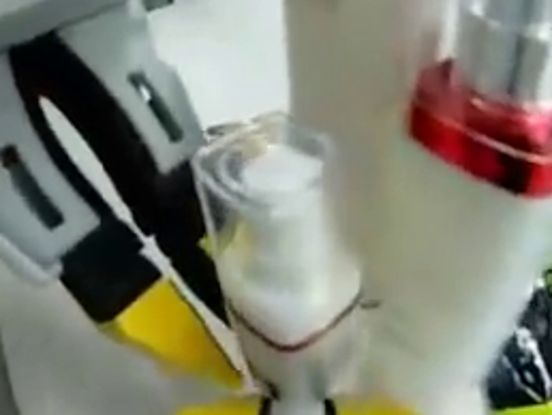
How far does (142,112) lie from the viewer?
13.6 cm

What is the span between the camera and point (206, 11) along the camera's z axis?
54.8 centimetres

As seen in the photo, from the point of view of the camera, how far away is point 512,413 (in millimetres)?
146

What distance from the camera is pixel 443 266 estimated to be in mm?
95

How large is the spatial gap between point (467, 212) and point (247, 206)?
0.04 metres

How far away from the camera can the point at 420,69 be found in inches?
3.57

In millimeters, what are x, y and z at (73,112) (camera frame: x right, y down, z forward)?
(-71, -33, 144)

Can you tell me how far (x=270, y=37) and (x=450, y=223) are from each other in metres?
0.41

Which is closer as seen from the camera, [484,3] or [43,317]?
[484,3]

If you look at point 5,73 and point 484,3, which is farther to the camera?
point 5,73

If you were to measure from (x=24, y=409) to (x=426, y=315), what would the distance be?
0.583ft

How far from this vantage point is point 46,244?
107 millimetres

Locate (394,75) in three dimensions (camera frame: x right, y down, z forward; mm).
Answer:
(27, -30, 97)

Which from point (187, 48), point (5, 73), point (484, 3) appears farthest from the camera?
point (187, 48)

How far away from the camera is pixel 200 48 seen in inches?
17.71

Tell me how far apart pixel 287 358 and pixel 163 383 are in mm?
98

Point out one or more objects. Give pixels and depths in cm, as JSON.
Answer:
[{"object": "red-collared bottle", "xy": [512, 71], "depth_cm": 7.0}]

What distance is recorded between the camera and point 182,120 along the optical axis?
0.471 ft
